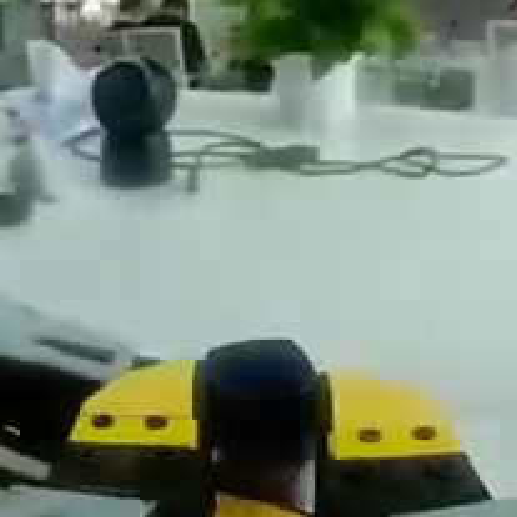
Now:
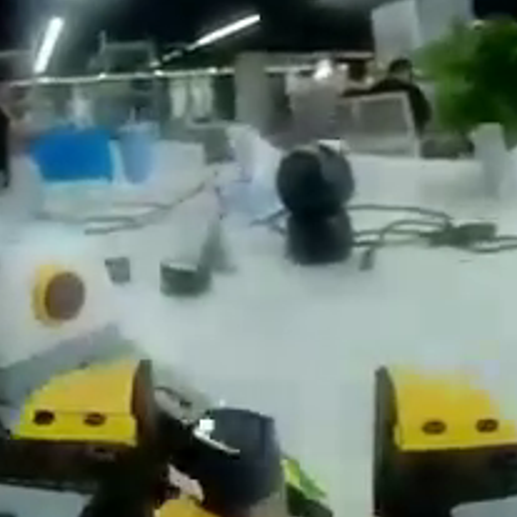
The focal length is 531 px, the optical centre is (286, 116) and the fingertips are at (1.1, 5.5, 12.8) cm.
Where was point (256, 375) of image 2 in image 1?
[111, 305]
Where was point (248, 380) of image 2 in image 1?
[111, 312]
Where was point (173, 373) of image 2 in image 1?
[42, 315]
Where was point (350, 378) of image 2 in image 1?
[201, 301]
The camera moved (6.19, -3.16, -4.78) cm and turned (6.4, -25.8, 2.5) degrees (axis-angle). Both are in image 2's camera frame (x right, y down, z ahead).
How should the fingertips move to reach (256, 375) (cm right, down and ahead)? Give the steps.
In image 1: (111, 305)
Lens distortion: large, but it mostly cancels out here
Corrected for the turn = (111, 305) rotated by (-6.4, 25.8, -2.5) degrees = (364, 369)
Disparity in x = 364 - 256 = 108 px
Pixels from centre = 364 - 286 = 78 px
Depth = (focal length · move right - pixels from centre · move ahead) / disparity = (531 · 6.19 - 78 · (-4.78)) / 108 = (3286.89 - (-372.84)) / 108 = 3659.73 / 108 = 33.9 cm
Right of the camera ≈ -2.2 cm
Down from the camera ≈ 18.1 cm
Offset = (right, down, depth) - fingertips = (-2.2, 18.1, 33.9) - (1.1, 5.5, 12.8) = (-3.3, 12.6, 21.1) cm
Between the fingers? no
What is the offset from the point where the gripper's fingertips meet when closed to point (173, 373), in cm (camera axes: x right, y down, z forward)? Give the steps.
In image 1: (42, 315)
Lens distortion: too large to triangulate
Depth by eye ≈ 33.8 cm
Right of the camera ≈ -8.0 cm
Down from the camera ≈ 18.2 cm
Offset = (right, down, depth) - fingertips = (-8.0, 18.2, 33.8) - (1.1, 5.5, 12.8) = (-9.1, 12.7, 21.0) cm
Between the fingers? no
